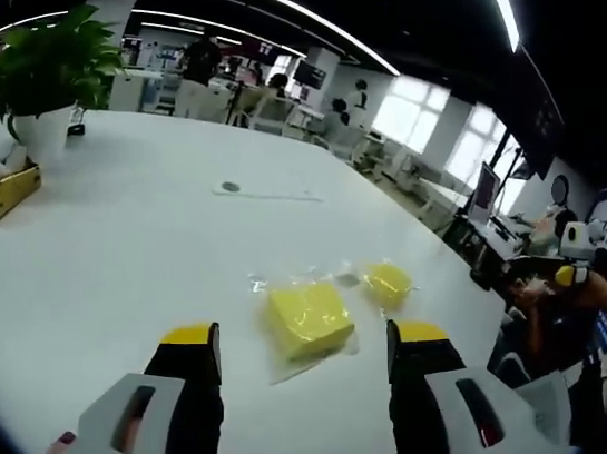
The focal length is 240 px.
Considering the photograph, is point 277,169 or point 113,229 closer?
point 113,229

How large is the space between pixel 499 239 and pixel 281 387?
107.6cm

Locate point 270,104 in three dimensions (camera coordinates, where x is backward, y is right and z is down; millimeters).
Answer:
(-2293, -364, -1326)

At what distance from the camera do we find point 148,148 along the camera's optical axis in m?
0.489

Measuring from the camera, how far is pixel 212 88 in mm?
2327

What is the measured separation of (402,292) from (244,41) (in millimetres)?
3419

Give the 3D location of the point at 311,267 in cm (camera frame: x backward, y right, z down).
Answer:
(-37.5, 1.2, 6.5)

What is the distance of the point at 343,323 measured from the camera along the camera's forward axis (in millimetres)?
248

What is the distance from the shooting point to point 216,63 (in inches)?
81.83

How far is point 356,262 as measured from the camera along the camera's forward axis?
0.438 m

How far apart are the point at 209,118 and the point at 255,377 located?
3.084 metres

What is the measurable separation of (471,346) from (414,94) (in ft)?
19.134

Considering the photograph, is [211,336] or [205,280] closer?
[211,336]

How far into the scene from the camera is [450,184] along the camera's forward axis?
13.293 feet

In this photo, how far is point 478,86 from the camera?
9.742 ft

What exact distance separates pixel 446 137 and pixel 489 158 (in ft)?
3.565

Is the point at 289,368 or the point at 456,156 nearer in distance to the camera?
the point at 289,368

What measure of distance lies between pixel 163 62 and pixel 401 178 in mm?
5787

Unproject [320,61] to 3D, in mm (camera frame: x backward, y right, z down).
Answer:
(-5432, 469, -4614)

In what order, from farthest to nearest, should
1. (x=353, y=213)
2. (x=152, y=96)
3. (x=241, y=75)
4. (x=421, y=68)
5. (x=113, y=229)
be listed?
1. (x=421, y=68)
2. (x=241, y=75)
3. (x=152, y=96)
4. (x=353, y=213)
5. (x=113, y=229)

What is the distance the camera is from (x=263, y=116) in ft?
7.835

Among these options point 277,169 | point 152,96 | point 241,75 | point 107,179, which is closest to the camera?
point 107,179

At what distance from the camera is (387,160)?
466.4cm
